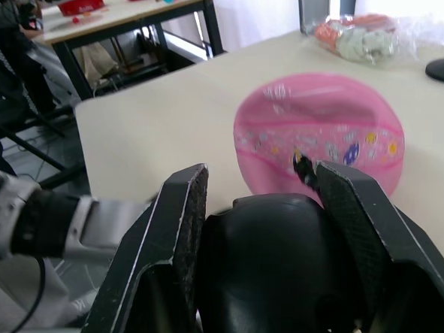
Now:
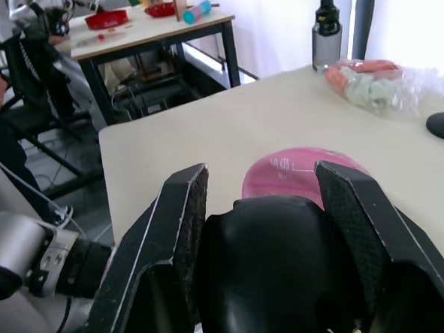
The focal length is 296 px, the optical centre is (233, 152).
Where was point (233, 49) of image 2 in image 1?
[215, 25]
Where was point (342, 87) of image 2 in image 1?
[333, 42]
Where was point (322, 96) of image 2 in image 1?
[313, 56]
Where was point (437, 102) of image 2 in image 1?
[435, 52]
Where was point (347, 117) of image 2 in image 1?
[341, 72]
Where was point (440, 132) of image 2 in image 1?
[441, 76]
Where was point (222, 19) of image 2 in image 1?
out of view
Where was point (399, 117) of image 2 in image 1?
[396, 67]
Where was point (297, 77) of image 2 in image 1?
[284, 41]
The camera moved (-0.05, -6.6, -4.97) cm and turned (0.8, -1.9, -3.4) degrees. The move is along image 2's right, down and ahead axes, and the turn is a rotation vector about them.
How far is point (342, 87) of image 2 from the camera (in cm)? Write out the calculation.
Same point in image 1: (333, 42)
Lens distortion: small
Corrected for the turn = (333, 42) rotated by (-0.8, 1.9, 3.4) degrees = (350, 52)
Disparity in y = 52 - 87 = -35 px
Pixels from centre = 52 - 152 = -100 px
Depth = (focal length × move down - pixels from centre × move ahead) / disparity = (296 × (-6.6) - (-100) × (-4.97)) / (-35) = (-1953.6 - 497) / (-35) = -2450.6 / (-35) = 70.0 cm
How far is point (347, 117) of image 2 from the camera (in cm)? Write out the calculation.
Same point in image 1: (341, 72)
Lens distortion: small
Corrected for the turn = (341, 72) rotated by (-0.8, 1.9, 3.4) degrees = (356, 82)
Disparity in y = 82 - 117 = -35 px
Pixels from centre = 82 - 152 = -70 px
Depth = (focal length × move down - pixels from centre × move ahead) / disparity = (296 × (-6.6) - (-70) × (-4.97)) / (-35) = (-1953.6 - 347.9) / (-35) = -2301.5 / (-35) = 65.8 cm
